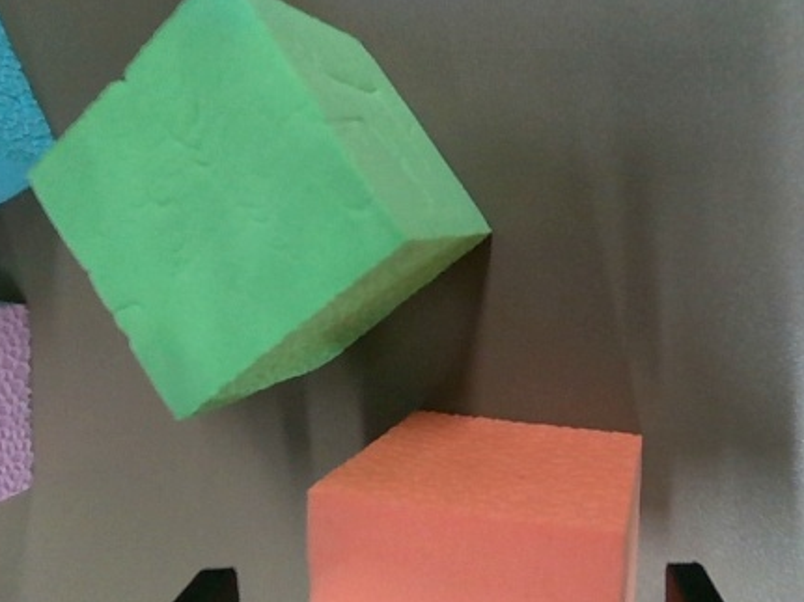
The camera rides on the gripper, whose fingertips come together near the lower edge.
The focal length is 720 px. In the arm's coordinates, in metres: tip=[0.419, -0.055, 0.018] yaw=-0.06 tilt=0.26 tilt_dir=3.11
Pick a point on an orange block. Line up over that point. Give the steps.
Orange block: at (471, 589)
Spot straight below the gripper: (454, 574)
Gap right in the image ≈ 0.014 m
Gap up in the image ≈ 0.016 m (as if seen from straight overhead; perspective puts the point's pixel below the landing spot)
Image right, in the arm's axes = (cos(yaw), sin(yaw)) = (cos(-0.06), sin(-0.06)) = (0.998, -0.060)
Image up, in the arm's axes = (-sin(yaw), cos(yaw)) = (0.060, 0.998)
Move = gap right · image right + gap up · image up = 0.014 · (0.998, -0.060) + 0.016 · (0.060, 0.998) = (0.015, 0.015) m
Target = tip + move = (0.419, -0.055) + (0.015, 0.015) = (0.434, -0.040) m
Distance to move = √(0.015² + 0.015²) = 0.021 m
Lined up before the move (within 0.02 m)? 0.021 ≥ 0.02, so no
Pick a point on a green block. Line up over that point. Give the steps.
Green block: at (258, 191)
Spot straight below the gripper: (454, 574)
Gap right in the image ≈ -0.022 m
Gap up in the image ≈ 0.086 m
Image right, in the arm's axes = (cos(yaw), sin(yaw)) = (cos(-0.06), sin(-0.06)) = (0.998, -0.060)
Image up, in the arm's axes = (-sin(yaw), cos(yaw)) = (0.060, 0.998)
Move = gap right · image right + gap up · image up = -0.022 · (0.998, -0.060) + 0.086 · (0.060, 0.998) = (-0.017, 0.087) m
Target = tip + move = (0.419, -0.055) + (-0.017, 0.087) = (0.402, 0.032) m
Distance to move = √((-0.017)² + 0.087²) = 0.089 m
Lined up before the move (within 0.02 m)? 0.089 ≥ 0.02, so no
